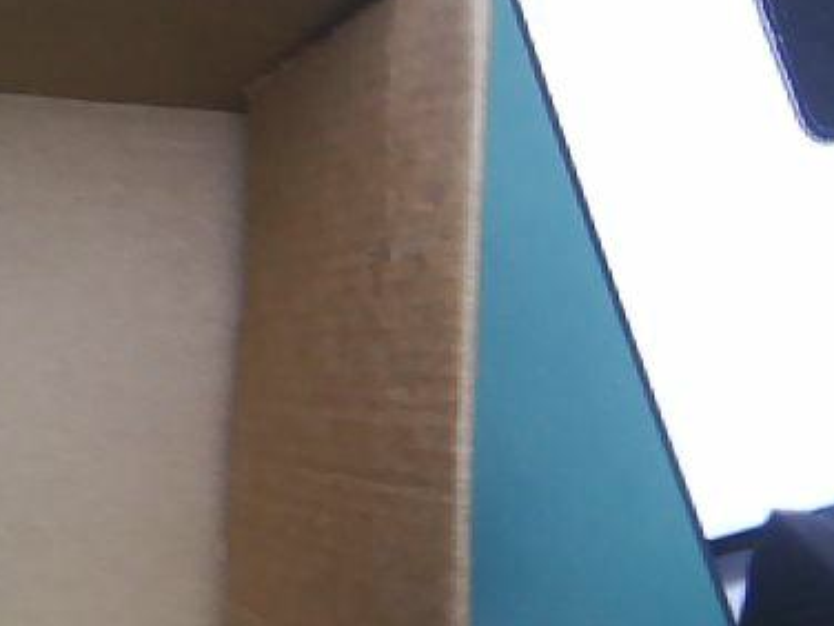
Would moving the gripper 100mm in its pointing direction leave it still before the box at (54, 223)? True or false?
Answer: true
